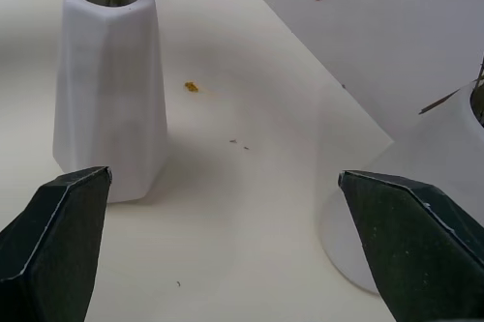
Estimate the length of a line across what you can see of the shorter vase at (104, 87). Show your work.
Real size ≈ 5.8 cm
Edges: (57, 87), (163, 87)
Size in the image = 163 - 57 = 106 px
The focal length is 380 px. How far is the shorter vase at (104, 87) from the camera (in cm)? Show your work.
Distance from the camera = focal length · real size / size in the image = 380 · 5.8 / 106 = 20.8 cm
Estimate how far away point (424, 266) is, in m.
0.071
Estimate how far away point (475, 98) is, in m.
0.192
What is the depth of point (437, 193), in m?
0.075
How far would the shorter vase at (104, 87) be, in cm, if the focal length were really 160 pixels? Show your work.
Distance from the camera = focal length · real size / size in the image = 160 · 5.8 / 106 = 8.8 cm
